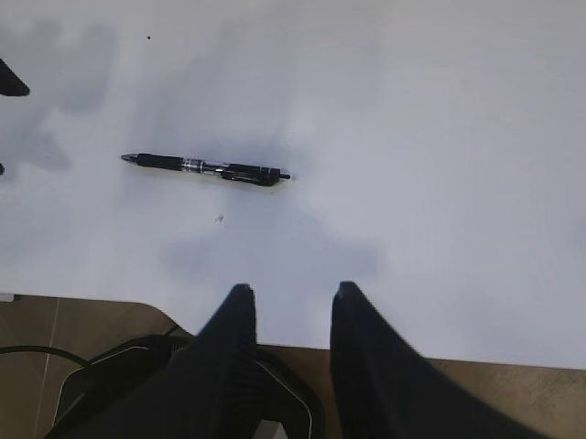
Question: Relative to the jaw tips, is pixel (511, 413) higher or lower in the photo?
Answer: lower

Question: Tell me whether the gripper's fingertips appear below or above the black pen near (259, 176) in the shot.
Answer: below

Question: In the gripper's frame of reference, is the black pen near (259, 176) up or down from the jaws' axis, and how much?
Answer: down by 0.061 metres

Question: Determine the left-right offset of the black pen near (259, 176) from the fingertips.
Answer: left by 0.021 metres

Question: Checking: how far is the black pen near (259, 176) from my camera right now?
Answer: 0.373 metres

